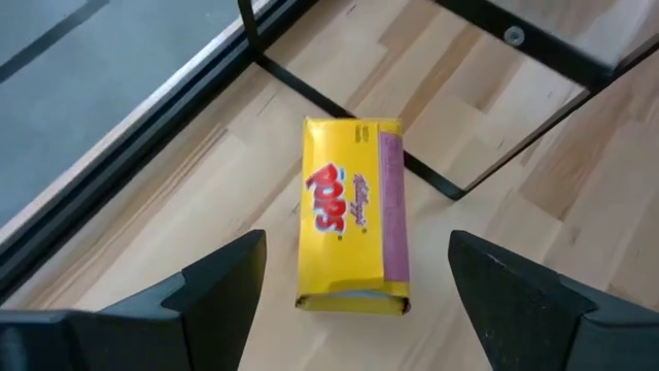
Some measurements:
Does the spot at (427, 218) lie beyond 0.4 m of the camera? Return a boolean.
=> False
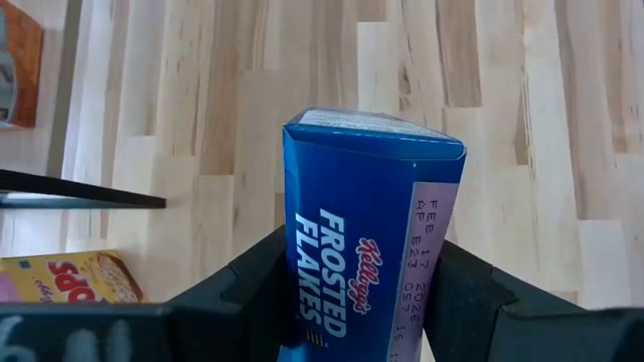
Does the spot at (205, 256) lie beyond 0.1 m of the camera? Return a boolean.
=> True
